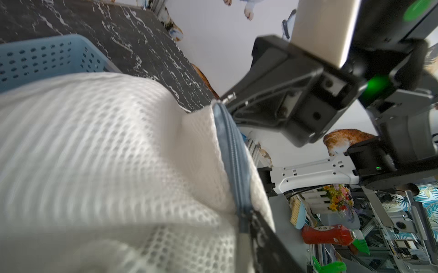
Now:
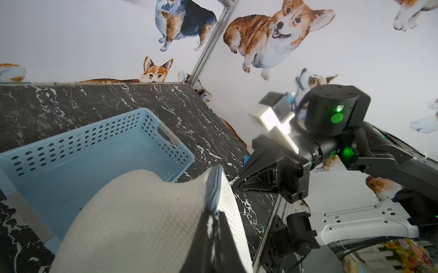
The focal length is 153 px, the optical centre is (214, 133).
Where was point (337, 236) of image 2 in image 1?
[292, 186]
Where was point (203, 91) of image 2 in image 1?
[172, 25]
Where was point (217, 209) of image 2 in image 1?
moved
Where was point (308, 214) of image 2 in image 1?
[270, 169]
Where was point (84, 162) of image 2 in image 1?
out of view
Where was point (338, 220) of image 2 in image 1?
[295, 173]
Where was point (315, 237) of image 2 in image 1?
[274, 189]
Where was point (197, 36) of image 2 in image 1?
out of view
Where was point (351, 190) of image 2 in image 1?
[309, 146]
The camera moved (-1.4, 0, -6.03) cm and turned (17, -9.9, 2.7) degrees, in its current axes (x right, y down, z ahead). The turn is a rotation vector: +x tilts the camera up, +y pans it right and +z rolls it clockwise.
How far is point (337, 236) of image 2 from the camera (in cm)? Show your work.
In image 1: (292, 186)
Lens distortion: small, but non-square pixels can throw off triangulation
Estimated depth ~ 41.3 cm
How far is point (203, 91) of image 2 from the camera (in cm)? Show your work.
In image 1: (172, 25)
Lens distortion: small, but non-square pixels can throw off triangulation
Estimated depth ~ 89.8 cm
